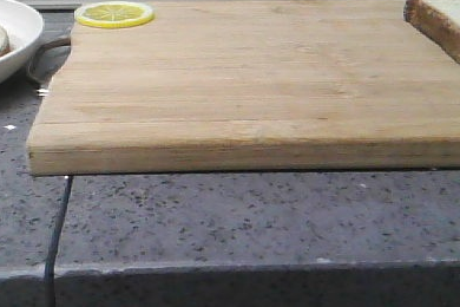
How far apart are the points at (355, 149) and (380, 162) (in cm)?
1.4
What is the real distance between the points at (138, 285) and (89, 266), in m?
0.019
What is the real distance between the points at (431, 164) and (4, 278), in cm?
18.9
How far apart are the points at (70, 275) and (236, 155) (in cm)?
9.1
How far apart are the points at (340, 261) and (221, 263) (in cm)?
4.3
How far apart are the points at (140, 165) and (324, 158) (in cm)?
8.2
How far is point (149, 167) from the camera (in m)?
0.259
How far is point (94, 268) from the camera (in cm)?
20.6
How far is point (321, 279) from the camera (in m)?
0.211
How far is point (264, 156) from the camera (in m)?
0.258
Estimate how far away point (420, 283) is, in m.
0.213
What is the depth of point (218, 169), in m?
0.261
